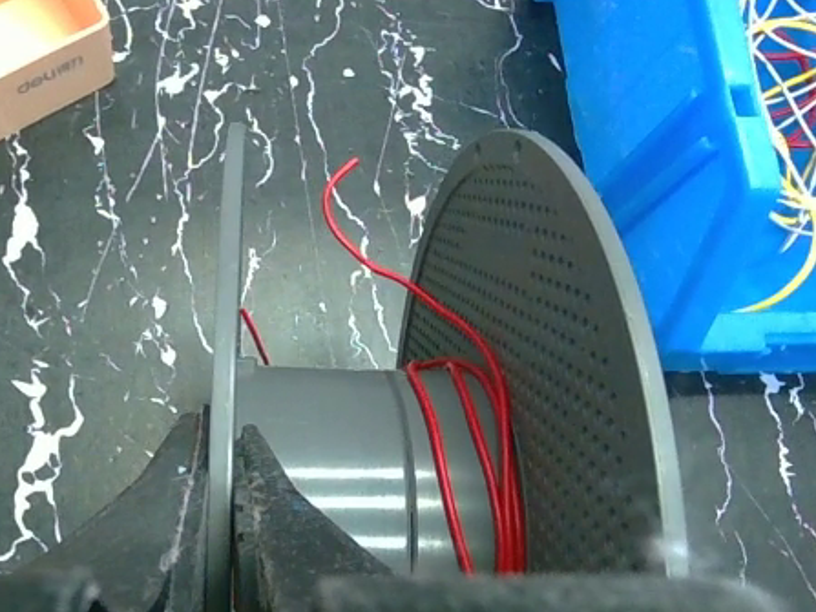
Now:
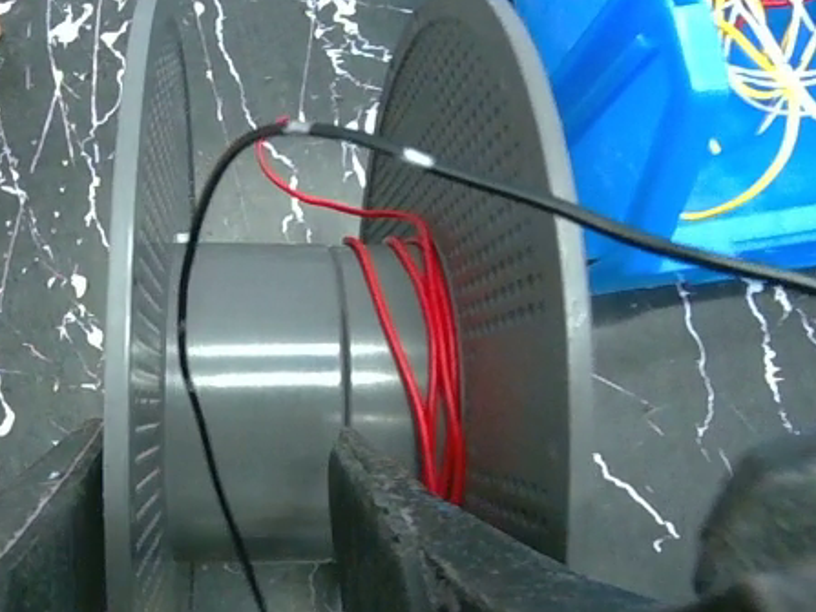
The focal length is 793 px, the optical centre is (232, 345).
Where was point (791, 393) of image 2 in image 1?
[802, 489]
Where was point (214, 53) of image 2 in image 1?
[303, 121]
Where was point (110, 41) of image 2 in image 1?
[211, 98]
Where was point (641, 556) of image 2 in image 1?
out of view
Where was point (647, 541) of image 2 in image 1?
hidden
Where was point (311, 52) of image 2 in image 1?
[389, 131]
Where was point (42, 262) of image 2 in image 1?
[127, 282]
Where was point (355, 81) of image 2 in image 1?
[426, 162]
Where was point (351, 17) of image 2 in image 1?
[427, 107]
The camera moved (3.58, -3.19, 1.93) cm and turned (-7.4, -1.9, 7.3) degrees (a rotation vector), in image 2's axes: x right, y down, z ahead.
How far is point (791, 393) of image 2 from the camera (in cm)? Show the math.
In image 1: (802, 489)
Lens distortion: too large to triangulate
Estimated depth ≈ 30.2 cm
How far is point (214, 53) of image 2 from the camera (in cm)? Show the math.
In image 1: (303, 121)
Lens distortion: small
Without the rotation = (303, 121) rotated by (7.4, 1.9, -7.3) degrees = (296, -5)
Shift in x = 296 - 214 = 82 px
Pixels from centre = 296 - 232 = 64 px
Depth = (focal length · move right - pixels from centre · move ahead) / shift = (793 · 3.58 - 64 · 1.93) / 82 = (2838.94 - 123.52) / 82 = 2715.42 / 82 = 33.1 cm
